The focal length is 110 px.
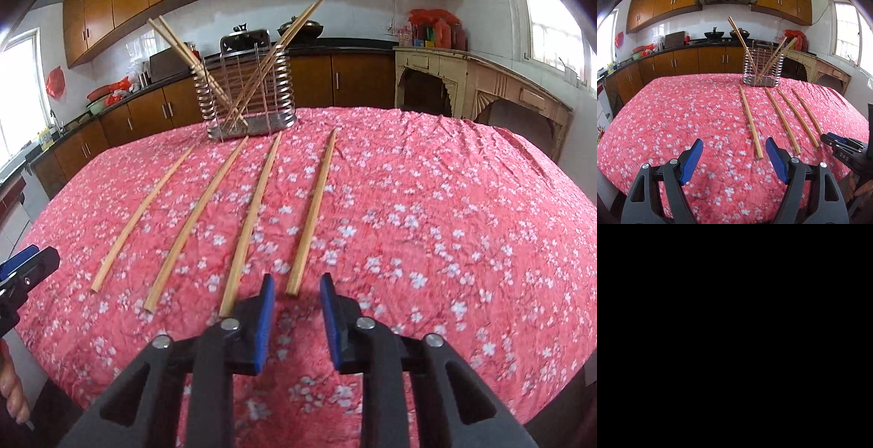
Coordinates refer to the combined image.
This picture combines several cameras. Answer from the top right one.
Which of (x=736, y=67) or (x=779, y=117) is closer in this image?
(x=779, y=117)

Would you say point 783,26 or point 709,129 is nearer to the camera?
point 709,129

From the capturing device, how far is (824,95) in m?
0.389

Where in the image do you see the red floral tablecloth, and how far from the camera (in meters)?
[683, 112], 0.232 meters

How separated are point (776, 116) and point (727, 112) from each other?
0.117 metres

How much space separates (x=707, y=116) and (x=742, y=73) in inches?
54.17

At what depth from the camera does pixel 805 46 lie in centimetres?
135.7

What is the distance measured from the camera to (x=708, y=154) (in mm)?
153

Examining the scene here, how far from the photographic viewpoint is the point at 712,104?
0.866ft

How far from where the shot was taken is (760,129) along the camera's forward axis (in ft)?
0.671

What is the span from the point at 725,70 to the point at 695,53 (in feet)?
1.671

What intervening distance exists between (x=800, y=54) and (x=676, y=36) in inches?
77.88

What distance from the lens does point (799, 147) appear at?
0.550 ft

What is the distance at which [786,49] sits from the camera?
1.030 feet

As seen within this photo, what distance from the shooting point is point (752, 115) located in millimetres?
238

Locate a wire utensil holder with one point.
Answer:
(763, 69)

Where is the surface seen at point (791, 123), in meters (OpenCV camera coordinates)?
(0.132, 0.026, 0.222)

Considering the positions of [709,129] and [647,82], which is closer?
[709,129]

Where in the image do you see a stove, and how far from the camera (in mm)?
[723,40], 1308 mm

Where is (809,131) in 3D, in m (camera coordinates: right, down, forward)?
(0.167, 0.043, 0.195)
